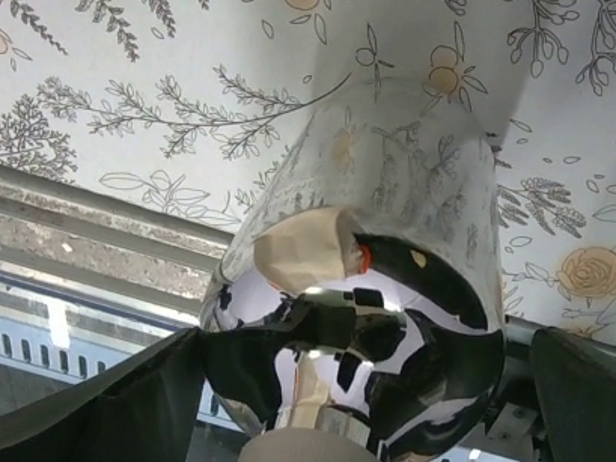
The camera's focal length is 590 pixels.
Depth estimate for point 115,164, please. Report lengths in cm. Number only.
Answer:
26.5
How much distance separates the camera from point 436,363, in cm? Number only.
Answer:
11.9
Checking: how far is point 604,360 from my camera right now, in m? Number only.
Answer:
0.109
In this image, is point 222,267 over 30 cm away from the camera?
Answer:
nope
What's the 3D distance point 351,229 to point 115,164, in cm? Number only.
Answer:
16.8
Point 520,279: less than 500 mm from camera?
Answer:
yep
